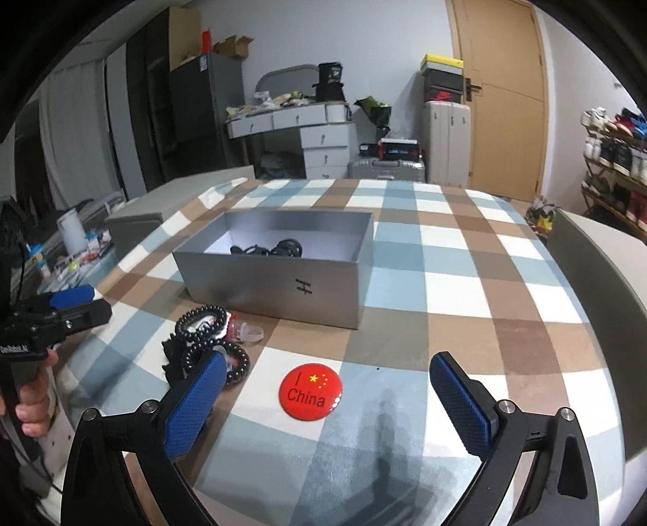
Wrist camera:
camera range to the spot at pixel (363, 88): 157 cm.
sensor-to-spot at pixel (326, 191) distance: 52 cm.
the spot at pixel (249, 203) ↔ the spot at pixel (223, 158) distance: 162 cm.
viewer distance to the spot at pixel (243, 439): 13 cm.
